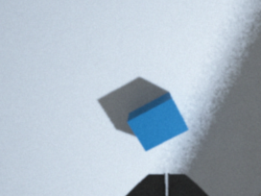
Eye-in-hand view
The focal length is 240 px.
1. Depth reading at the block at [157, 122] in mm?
256 millimeters.
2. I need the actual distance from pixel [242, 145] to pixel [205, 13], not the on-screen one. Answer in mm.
169 millimeters.
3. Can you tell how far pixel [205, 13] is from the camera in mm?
252 millimeters.
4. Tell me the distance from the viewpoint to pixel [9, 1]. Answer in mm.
264 millimeters.
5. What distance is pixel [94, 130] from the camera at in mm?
295 millimeters.
